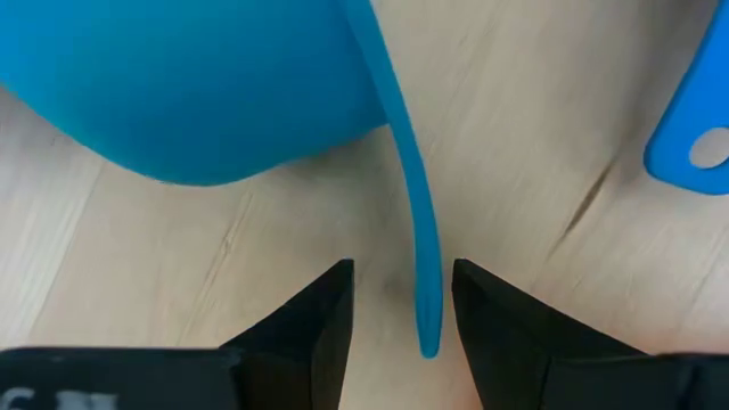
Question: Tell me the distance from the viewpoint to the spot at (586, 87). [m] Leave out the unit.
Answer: 0.109

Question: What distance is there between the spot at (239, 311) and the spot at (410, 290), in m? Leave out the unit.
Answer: 0.054

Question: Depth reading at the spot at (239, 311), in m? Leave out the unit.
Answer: 0.116

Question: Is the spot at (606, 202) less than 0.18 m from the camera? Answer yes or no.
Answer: Yes.

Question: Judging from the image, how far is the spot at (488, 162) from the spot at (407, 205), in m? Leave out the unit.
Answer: 0.028

